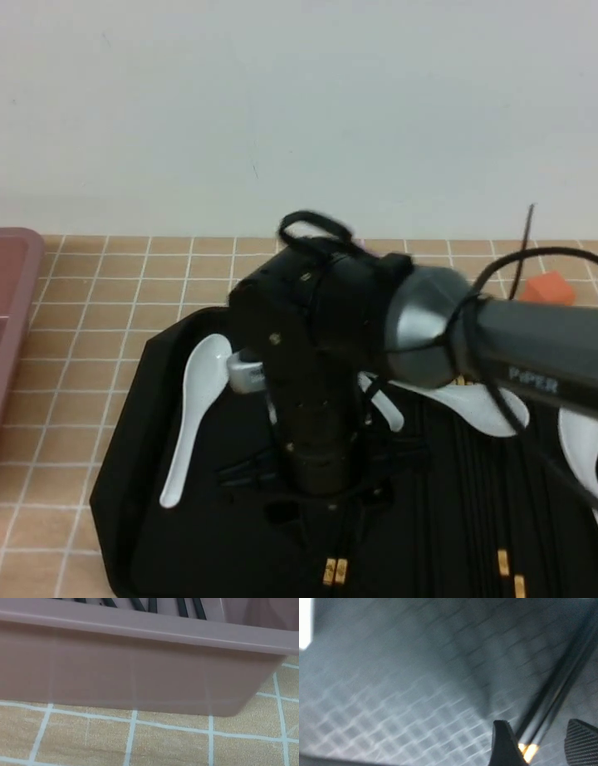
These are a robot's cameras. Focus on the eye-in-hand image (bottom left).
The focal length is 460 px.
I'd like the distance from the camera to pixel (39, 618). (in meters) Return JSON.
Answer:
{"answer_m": 0.202}
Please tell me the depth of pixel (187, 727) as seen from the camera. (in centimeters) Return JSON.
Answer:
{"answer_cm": 28.4}
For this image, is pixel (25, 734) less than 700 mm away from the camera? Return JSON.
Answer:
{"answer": true}
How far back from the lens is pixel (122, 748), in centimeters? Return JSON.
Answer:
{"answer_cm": 26.7}
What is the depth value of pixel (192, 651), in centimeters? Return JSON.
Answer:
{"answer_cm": 22.8}
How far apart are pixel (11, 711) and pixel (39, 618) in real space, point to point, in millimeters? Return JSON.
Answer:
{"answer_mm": 93}
